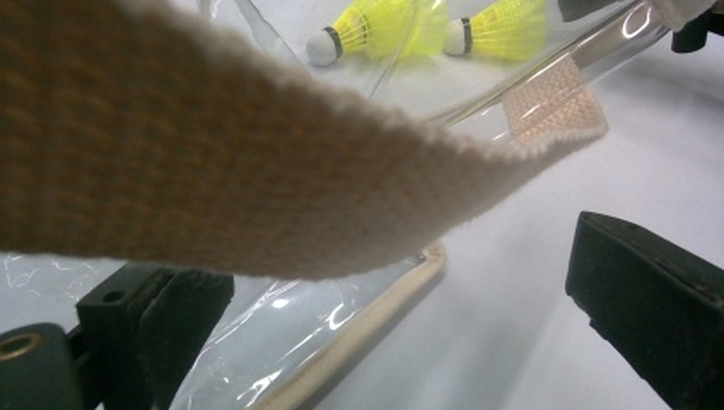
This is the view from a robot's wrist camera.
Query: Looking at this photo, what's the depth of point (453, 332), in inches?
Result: 6.4 inches.
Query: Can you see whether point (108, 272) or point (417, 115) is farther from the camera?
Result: Point (417, 115).
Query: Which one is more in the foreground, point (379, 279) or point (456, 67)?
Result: Point (379, 279).
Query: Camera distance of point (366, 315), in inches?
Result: 6.0 inches.
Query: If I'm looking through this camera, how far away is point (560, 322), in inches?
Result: 6.8 inches.
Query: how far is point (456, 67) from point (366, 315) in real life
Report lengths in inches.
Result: 10.0 inches.
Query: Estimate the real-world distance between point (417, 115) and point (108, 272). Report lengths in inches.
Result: 8.3 inches.
